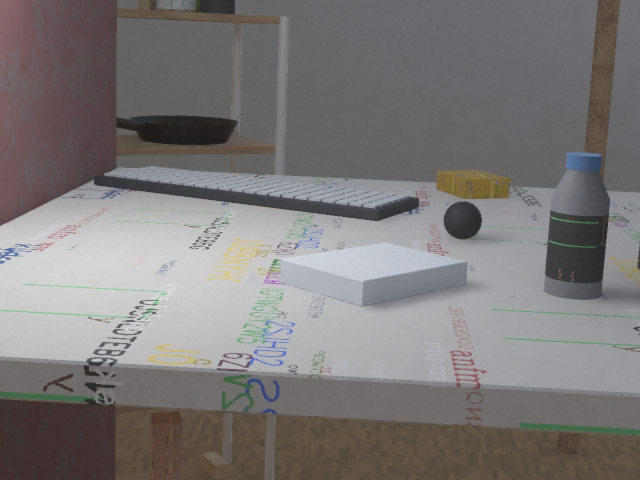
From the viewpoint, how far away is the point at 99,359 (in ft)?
2.290

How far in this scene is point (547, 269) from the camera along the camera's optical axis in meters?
0.933

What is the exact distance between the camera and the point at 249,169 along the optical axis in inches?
198.34

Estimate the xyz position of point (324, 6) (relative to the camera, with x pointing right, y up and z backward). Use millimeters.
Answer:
(21, 1070, -4778)

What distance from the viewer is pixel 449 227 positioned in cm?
115.7

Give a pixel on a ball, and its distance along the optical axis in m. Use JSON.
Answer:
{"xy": [462, 220], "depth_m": 1.147}

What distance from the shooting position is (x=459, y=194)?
4.861 ft

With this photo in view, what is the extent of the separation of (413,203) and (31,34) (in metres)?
0.517

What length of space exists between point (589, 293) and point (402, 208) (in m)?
0.438

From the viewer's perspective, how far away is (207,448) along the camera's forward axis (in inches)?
108.81

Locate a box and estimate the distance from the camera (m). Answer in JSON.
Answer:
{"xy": [373, 273], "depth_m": 0.886}

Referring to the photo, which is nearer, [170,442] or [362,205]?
[362,205]

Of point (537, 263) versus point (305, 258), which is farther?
point (537, 263)

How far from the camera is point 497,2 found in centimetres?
452.2

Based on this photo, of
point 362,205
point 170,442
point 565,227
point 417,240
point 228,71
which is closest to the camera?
point 565,227

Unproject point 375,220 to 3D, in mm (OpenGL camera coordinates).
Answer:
(67, 24, -1264)

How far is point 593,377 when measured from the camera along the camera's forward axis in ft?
2.307

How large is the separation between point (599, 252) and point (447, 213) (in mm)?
270

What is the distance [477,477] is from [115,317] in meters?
2.008
